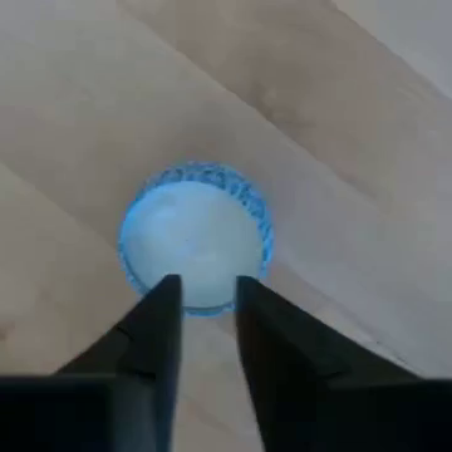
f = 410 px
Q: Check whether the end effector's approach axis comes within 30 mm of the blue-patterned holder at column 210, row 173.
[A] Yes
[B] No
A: A
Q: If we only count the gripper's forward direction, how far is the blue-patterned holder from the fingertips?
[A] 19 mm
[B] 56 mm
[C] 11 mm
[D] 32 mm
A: B
